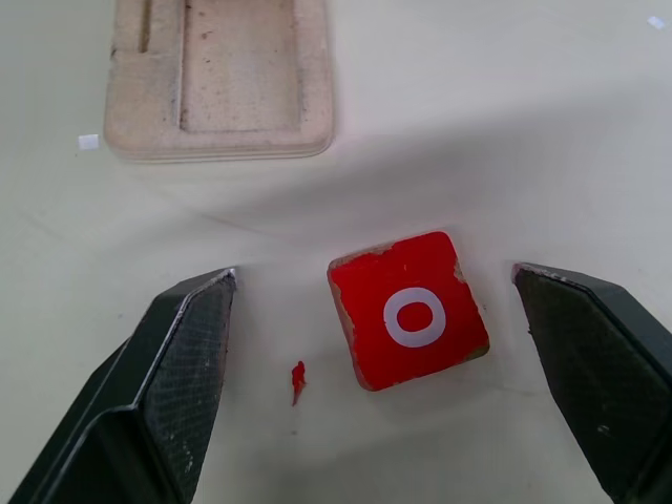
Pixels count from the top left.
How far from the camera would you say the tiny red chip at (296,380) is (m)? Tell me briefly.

About 0.099 m.

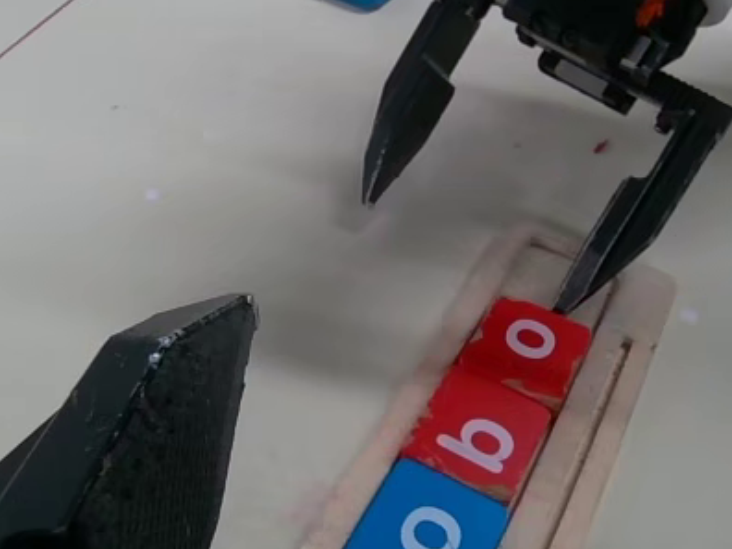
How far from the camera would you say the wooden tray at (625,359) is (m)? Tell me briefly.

About 0.209 m.

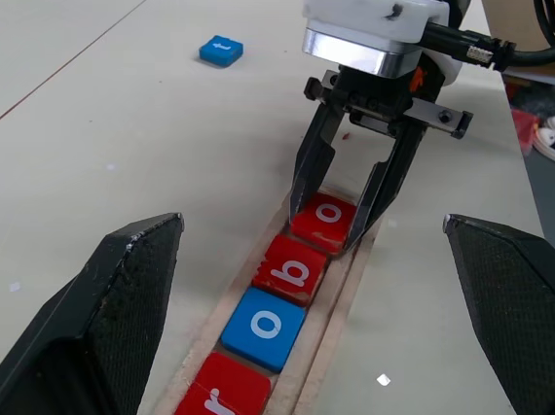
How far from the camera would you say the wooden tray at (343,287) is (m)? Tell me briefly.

About 0.202 m.

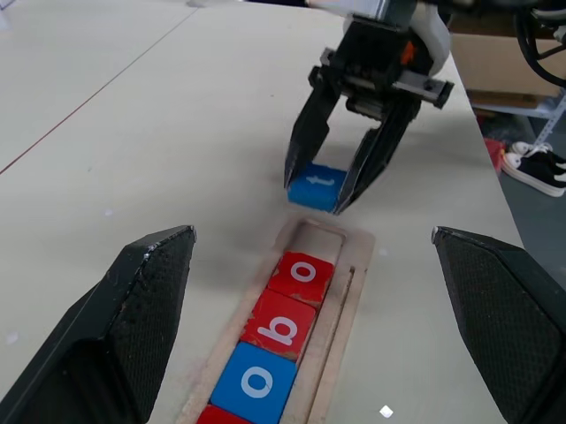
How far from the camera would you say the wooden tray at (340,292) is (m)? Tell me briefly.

About 0.198 m.

